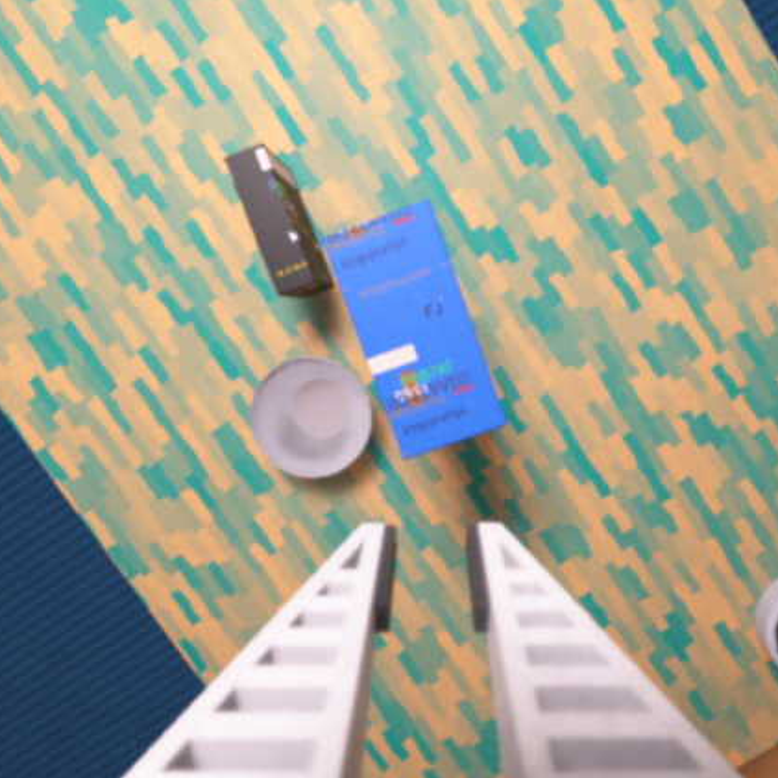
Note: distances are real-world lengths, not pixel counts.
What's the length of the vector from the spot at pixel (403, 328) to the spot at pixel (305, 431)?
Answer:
9.2 in
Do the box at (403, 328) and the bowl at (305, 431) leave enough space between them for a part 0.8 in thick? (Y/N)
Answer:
Y
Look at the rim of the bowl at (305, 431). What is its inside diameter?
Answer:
3.5 in
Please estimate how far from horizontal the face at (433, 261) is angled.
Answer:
0°
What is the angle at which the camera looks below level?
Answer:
81°
